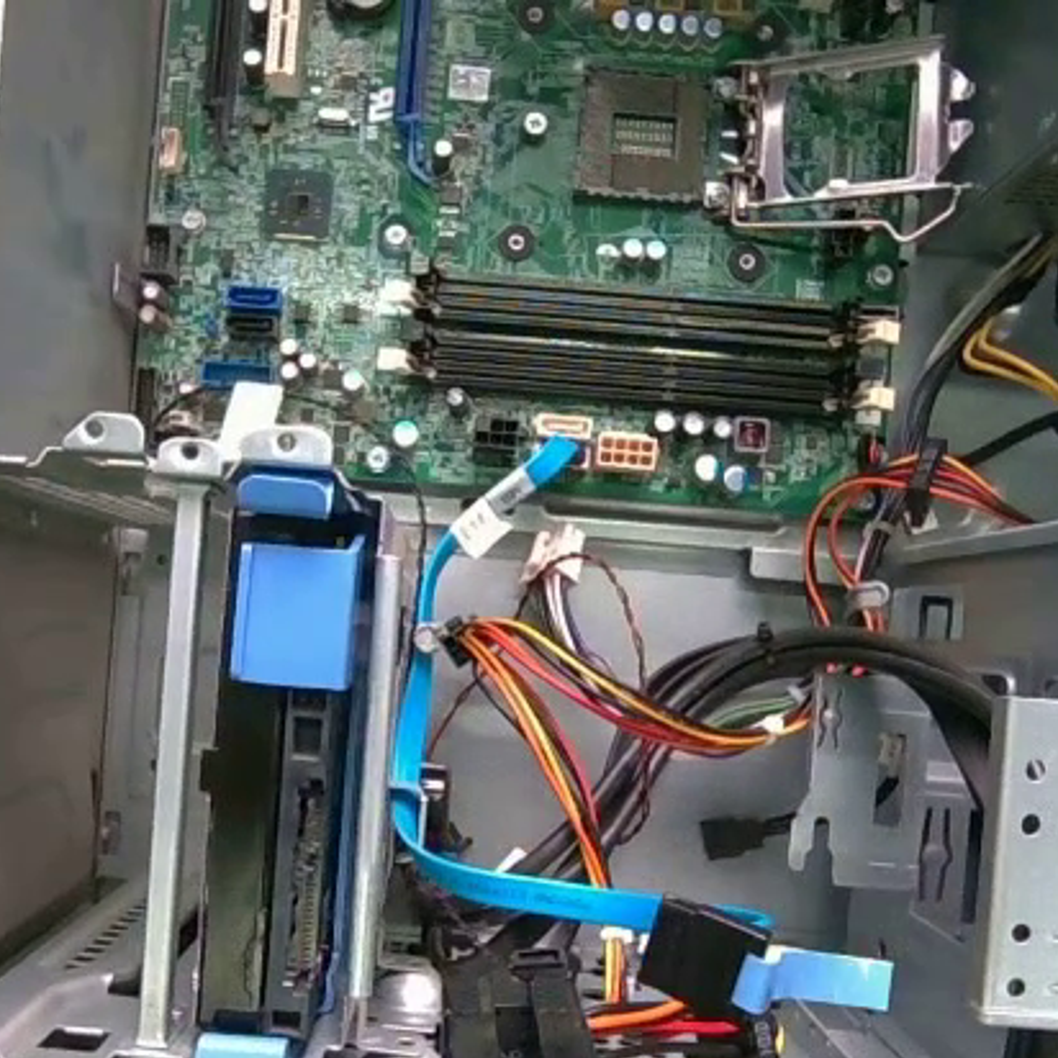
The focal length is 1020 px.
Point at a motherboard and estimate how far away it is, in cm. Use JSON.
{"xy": [437, 216], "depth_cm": 32.9}
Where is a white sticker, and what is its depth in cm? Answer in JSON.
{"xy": [476, 532], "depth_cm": 27.9}
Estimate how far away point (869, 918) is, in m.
0.317
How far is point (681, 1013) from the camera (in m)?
0.164
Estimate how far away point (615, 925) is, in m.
0.228
